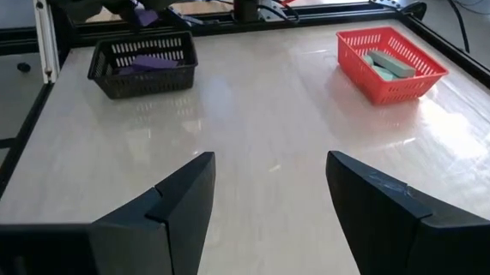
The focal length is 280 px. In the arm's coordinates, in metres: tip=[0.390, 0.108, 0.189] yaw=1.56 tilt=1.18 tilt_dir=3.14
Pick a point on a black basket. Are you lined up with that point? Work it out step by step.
Black basket: pixel (143, 63)
Where the gripper would land if lowered vertically: below the image
Gap right in the image ≈ -0.187 m
Gap up in the image ≈ 0.318 m
Image right, in the arm's axes = (cos(yaw), sin(yaw)) = (cos(1.56), sin(1.56)) = (0.011, 1.000)
Image up, in the arm's axes = (-sin(yaw), cos(yaw)) = (-1.000, 0.011)
Move = gap right × image right + gap up × image up = -0.187 × (0.011, 1.000) + 0.318 × (-1.000, 0.011) = (-0.320, -0.184) m
New position = tip + move = (0.390, 0.108) + (-0.320, -0.184) = (0.070, -0.076) m
Length of the move = √((-0.320)² + (-0.184)²) = 0.369 m
Lined up (within 0.02 m)? 0.369 ≥ 0.02, so no
